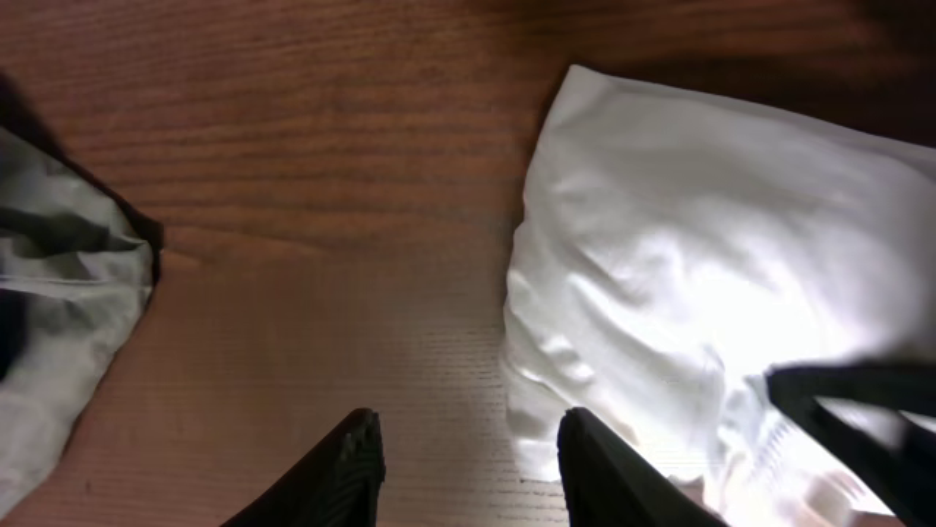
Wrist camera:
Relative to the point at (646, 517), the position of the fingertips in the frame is higher.
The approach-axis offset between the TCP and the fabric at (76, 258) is 14.5 centimeters.
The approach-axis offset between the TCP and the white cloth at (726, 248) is 7.6 centimeters.
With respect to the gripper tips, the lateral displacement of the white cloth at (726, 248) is 8.7 centimeters right.
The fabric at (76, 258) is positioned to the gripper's left.
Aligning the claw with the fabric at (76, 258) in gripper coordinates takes 20.1 centimeters left and 3.1 centimeters down.
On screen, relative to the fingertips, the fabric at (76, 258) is higher.
